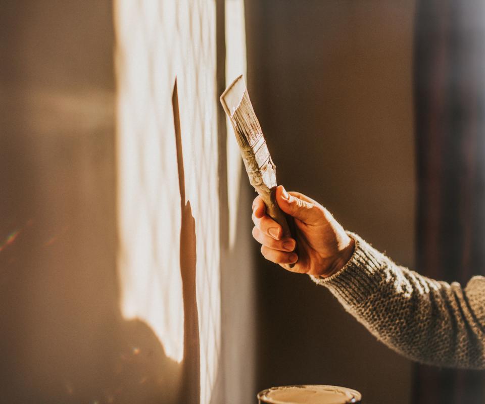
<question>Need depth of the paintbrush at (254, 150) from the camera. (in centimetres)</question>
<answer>54.7 centimetres</answer>
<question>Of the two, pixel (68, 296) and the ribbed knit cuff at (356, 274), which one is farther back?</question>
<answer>the ribbed knit cuff at (356, 274)</answer>
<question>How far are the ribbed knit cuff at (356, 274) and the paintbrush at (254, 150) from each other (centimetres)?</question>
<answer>28.4 centimetres</answer>
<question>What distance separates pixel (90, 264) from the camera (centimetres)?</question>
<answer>45.0 centimetres</answer>
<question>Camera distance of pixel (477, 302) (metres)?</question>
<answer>0.803 metres</answer>
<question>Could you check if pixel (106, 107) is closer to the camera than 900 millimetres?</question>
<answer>yes</answer>
